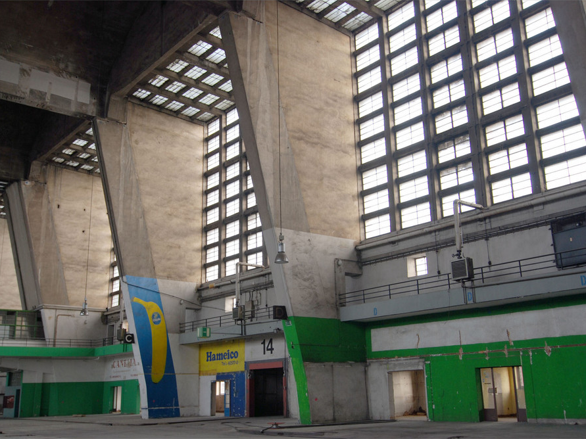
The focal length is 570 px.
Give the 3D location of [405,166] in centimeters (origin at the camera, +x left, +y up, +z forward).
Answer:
(-503, 237, 2552)

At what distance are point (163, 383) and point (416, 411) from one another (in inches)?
548

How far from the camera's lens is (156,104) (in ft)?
115

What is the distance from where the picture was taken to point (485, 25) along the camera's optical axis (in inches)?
920

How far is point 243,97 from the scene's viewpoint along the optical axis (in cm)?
2316

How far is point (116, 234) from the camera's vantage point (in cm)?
3095

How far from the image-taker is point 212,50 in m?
29.8

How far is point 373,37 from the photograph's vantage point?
2826 cm

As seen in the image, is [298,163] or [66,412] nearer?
[298,163]

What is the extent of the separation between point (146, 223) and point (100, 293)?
13.1 metres

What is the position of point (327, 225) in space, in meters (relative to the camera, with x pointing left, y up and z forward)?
(-1.48, -0.27, 24.77)

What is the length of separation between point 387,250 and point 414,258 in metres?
1.26

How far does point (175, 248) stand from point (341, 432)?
18.8 metres

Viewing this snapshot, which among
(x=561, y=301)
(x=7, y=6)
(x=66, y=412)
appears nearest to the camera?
(x=561, y=301)

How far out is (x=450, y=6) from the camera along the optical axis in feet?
81.8

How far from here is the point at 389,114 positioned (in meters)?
26.4

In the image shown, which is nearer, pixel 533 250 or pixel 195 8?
pixel 533 250

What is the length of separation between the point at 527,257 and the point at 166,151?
73.8 ft

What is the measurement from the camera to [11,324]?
39219 mm

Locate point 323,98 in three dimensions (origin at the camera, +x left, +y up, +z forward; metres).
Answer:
(-1.40, 5.57, 26.41)

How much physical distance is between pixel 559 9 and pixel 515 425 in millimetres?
12307

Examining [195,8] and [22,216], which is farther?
[22,216]

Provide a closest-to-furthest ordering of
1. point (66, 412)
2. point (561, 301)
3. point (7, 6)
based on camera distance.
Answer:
point (561, 301) → point (7, 6) → point (66, 412)
